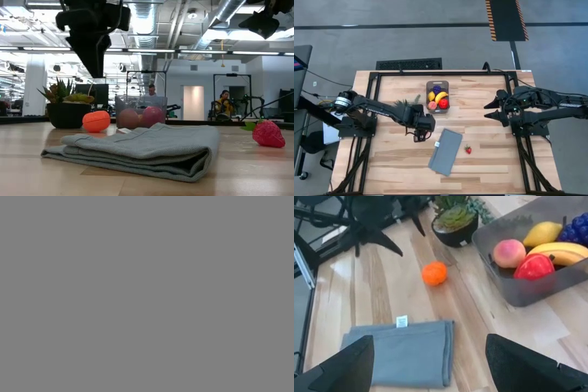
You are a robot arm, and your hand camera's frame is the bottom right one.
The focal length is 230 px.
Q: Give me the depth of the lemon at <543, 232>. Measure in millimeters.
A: Roughly 391mm from the viewpoint.
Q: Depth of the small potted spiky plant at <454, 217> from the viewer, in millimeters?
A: Close to 469mm.
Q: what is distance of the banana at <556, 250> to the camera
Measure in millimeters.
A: It's roughly 365mm from the lens.
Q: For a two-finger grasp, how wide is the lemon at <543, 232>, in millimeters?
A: Maybe 37mm.
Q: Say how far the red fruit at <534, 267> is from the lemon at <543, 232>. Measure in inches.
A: Roughly 3.5in.
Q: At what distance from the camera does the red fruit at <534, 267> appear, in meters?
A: The depth is 0.346m.
